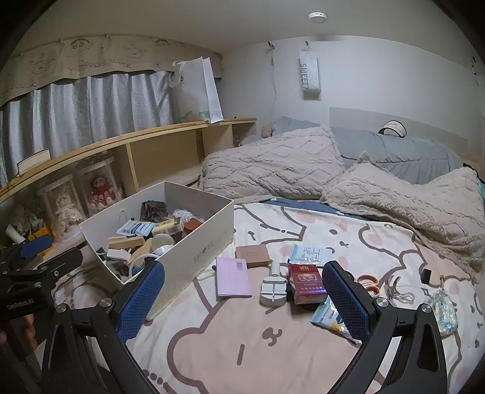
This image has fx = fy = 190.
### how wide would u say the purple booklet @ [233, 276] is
65 mm.

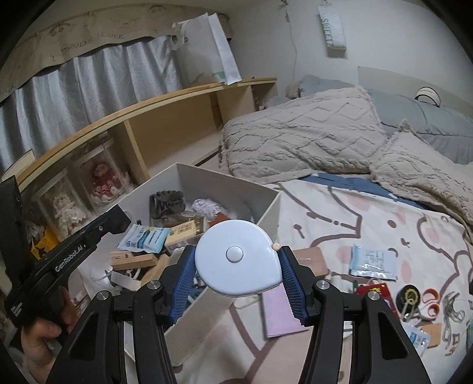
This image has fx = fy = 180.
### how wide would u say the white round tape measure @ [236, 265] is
49 mm.

